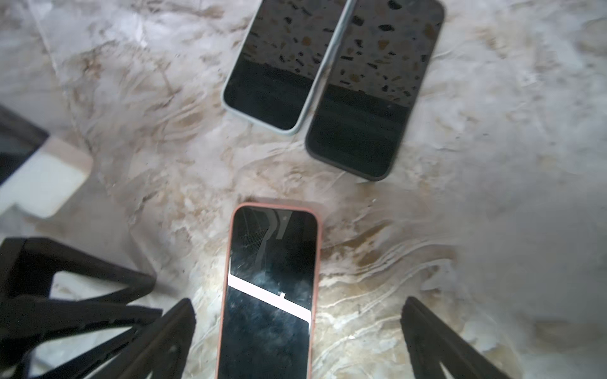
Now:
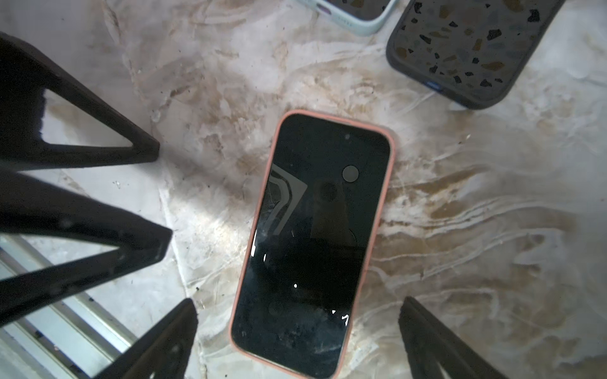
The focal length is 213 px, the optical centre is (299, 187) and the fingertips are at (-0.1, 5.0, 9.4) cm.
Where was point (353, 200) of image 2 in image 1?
[296, 265]
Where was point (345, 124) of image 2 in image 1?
[282, 208]
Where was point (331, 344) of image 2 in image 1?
out of view
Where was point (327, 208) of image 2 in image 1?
[278, 275]
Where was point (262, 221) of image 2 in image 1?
[229, 295]
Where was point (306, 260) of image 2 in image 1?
[268, 320]
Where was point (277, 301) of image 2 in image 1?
[250, 359]
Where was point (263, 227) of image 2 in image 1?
[231, 299]
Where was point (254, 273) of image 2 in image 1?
[229, 339]
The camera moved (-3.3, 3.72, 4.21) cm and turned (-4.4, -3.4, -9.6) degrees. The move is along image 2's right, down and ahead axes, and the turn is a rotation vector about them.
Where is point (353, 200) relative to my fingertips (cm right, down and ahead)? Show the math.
In image 1: (296, 265)
Lens distortion: small
Without the rotation = (296, 265) rotated by (4.4, 3.4, 9.6) degrees = (297, 246)
Disparity in x = 297 − 353 = -56 px
Pixels from centre = 297 − 299 = -2 px
Depth = (focal length × move right − pixels from centre × move ahead) / disparity = (213 × (-3.3) − (-2) × 4.21) / (-56) = (-702.9 − (-8.42)) / (-56) = -694.48 / (-56) = 12.4 cm
Right of the camera = (x − centre x) × depth / focal length = (353 − 299) × 12.4 / 213 = 3.1 cm
Down from the camera = (y − centre y) × depth / focal length = (200 − 187) × 12.4 / 213 = 0.8 cm
Offset = (right, down, depth) − fingertips = (3.1, 0.8, 12.4) − (-0.1, 5.0, 9.4) = (3.2, -4.2, 3.0) cm
If I closed now, would that point be between the fingertips? no
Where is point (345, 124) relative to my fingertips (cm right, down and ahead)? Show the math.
In image 1: (282, 208)
Lens distortion: small, but non-square pixels can throw off triangulation
Estimated depth ≈ 13.0 cm
Right of the camera ≈ 2.8 cm
Down from the camera ≈ -3.6 cm
Offset = (right, down, depth) − fingertips = (2.8, -3.6, 13.0) − (-0.1, 5.0, 9.4) = (2.9, -8.6, 3.6) cm
If I closed now, would that point be between the fingertips? no
